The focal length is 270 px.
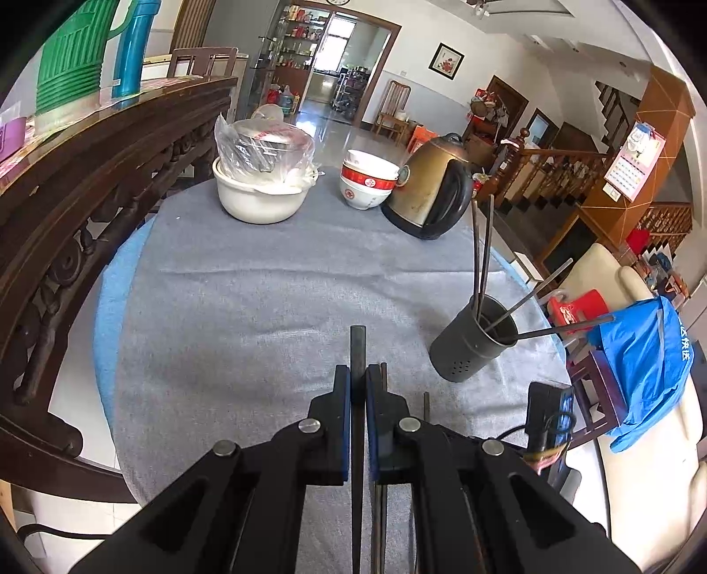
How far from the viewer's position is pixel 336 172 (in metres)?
0.662

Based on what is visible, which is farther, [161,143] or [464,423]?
[161,143]

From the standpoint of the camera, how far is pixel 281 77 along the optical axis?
289.5 centimetres

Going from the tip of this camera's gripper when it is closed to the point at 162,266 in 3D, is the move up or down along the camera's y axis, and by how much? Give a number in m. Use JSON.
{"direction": "up", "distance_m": 0.086}

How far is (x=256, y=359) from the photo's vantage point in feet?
0.907

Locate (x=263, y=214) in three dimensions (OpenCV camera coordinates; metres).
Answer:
(-0.142, -0.142, 0.402)

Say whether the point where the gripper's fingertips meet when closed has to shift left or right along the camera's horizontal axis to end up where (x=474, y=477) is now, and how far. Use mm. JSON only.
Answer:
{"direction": "right", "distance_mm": 35}

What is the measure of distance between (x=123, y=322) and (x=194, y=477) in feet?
0.955

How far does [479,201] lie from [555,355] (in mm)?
3092

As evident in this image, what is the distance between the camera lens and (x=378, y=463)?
67 millimetres

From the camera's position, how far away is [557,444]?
13.2 cm

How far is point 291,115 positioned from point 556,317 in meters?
3.997

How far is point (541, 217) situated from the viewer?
2.553 metres

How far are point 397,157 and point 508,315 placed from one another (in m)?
3.464

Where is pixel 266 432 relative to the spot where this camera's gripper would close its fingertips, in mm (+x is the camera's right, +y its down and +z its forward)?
(-83, 88, 100)

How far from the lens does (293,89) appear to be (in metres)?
3.094

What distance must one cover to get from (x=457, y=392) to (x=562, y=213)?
11.622ft

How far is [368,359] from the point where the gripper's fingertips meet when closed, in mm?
198

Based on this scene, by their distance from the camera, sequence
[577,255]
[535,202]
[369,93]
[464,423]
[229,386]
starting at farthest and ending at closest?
[369,93] > [535,202] > [577,255] > [464,423] > [229,386]

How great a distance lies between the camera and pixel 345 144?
292.7 cm

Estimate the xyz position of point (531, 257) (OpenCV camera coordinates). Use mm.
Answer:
(1722, -446, 2177)

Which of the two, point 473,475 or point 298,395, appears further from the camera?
point 298,395

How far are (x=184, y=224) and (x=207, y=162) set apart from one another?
1.436 ft

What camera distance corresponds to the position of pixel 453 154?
0.450 metres

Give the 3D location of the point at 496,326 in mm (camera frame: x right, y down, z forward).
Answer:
(193, 31, 328)

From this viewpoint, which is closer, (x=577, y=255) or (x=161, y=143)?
(x=161, y=143)

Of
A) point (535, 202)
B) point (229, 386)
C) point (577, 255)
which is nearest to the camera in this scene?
point (229, 386)
